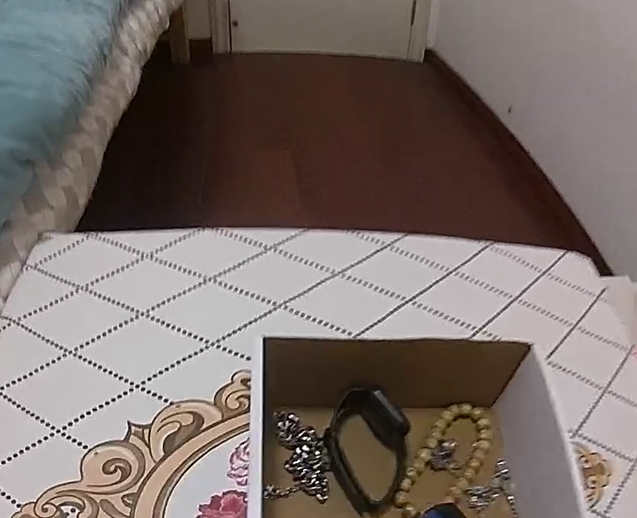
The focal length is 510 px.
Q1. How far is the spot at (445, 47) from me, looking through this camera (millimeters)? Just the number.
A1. 1989

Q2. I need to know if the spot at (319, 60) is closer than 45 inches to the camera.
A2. No

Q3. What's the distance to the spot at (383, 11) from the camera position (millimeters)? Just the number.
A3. 2018

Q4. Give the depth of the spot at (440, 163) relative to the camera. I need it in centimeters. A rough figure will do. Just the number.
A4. 149

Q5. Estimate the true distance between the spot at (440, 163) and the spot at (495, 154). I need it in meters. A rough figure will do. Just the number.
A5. 0.25

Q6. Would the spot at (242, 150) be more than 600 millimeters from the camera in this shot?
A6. Yes

